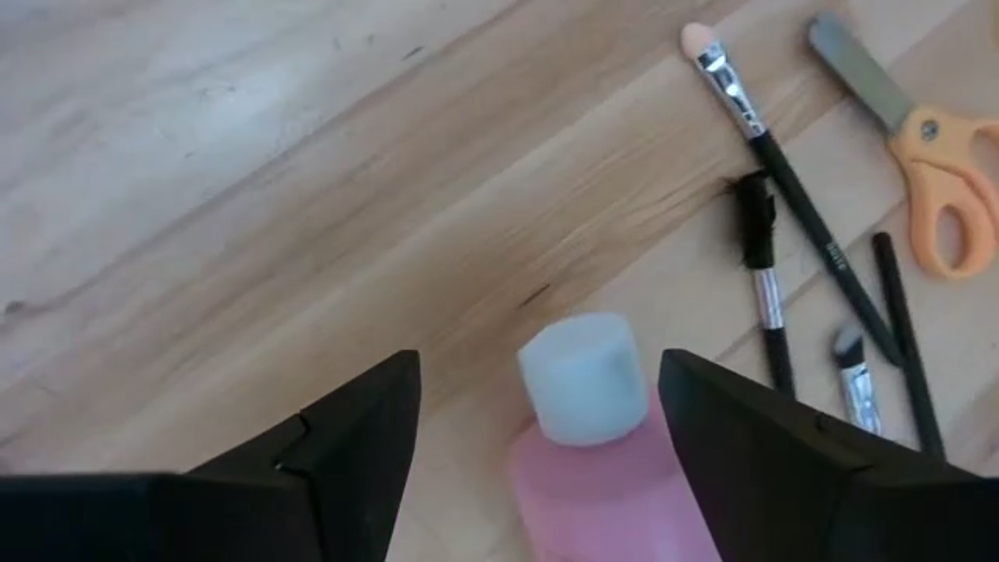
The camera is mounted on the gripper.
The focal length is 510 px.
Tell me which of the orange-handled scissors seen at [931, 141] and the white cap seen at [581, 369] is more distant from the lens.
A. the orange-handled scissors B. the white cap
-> A
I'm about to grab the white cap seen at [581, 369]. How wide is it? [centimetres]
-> 2.6 cm.
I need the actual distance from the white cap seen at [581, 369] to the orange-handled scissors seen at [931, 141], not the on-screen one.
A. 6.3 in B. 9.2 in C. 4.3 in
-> A
